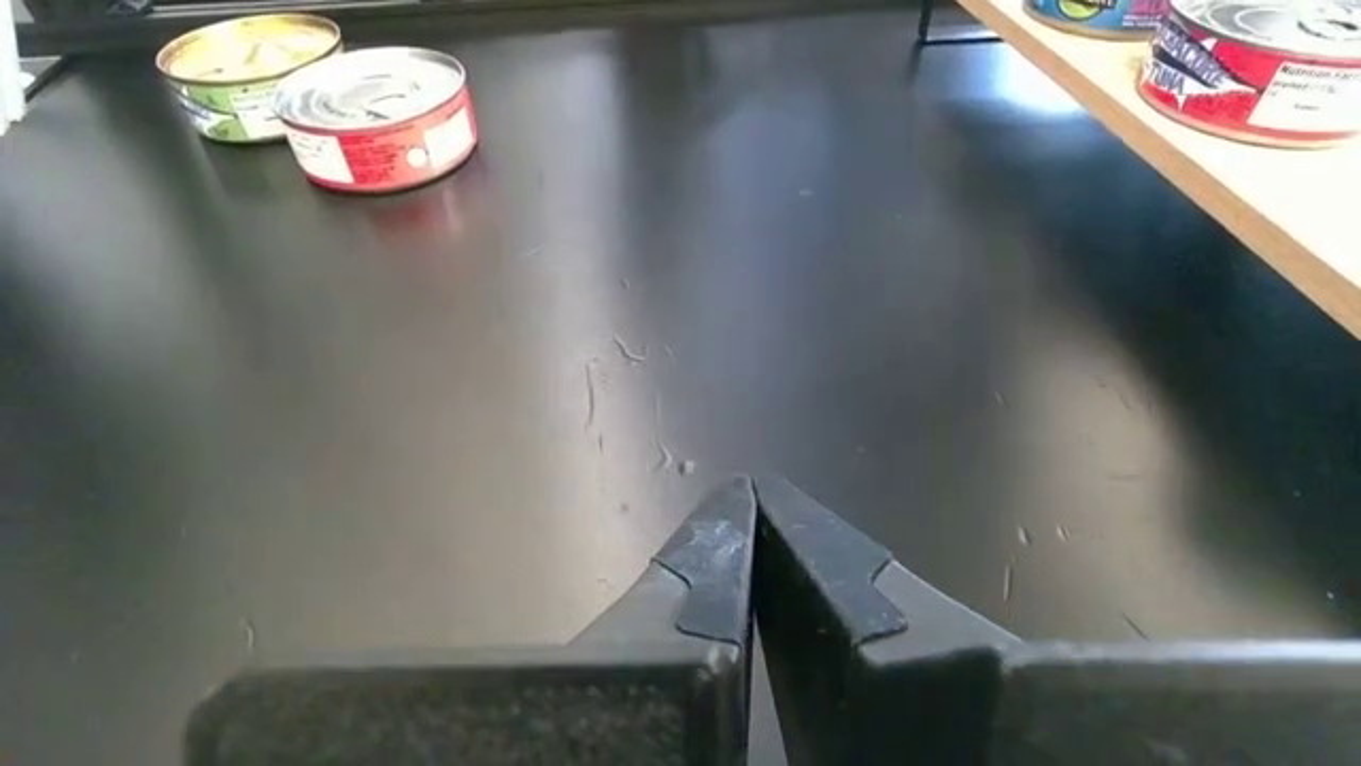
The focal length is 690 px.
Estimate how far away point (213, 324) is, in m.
0.249
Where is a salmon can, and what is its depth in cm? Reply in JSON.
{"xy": [375, 105], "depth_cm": 30.0}
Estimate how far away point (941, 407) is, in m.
0.221
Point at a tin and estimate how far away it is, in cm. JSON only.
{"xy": [224, 64], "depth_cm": 34.0}
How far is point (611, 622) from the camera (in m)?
0.063
